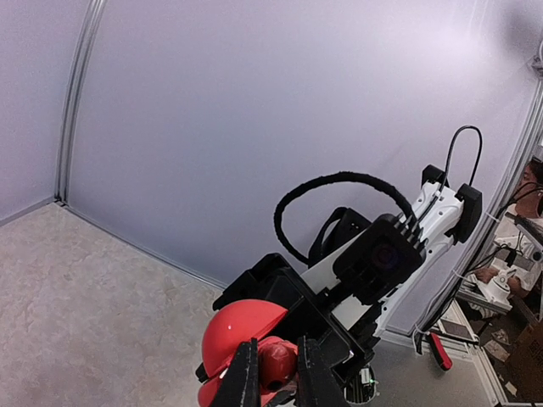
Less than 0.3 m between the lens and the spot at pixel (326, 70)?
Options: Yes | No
No
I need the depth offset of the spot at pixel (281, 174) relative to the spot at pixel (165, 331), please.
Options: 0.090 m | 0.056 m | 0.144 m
0.144 m
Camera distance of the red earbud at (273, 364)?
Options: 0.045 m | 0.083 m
0.083 m
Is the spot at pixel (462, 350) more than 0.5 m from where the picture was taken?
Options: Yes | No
Yes
